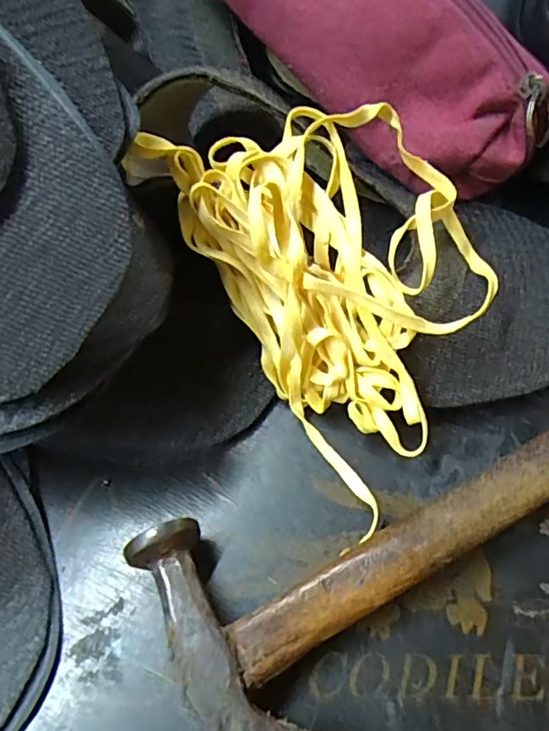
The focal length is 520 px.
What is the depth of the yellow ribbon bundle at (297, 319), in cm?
21.3
